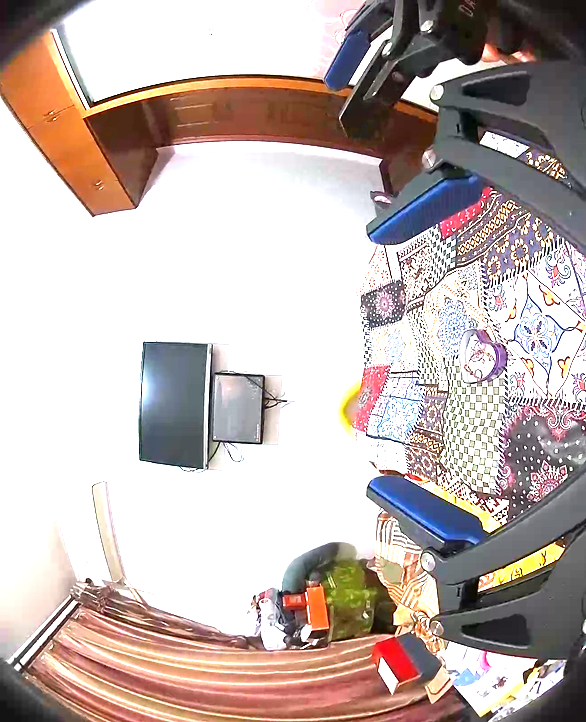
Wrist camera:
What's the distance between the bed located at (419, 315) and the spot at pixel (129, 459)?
177cm
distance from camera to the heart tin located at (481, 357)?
41cm
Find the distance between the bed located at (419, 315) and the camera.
65cm
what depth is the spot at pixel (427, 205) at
8cm
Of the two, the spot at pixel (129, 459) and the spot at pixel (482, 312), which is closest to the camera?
The spot at pixel (482, 312)
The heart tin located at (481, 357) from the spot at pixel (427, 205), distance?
45cm
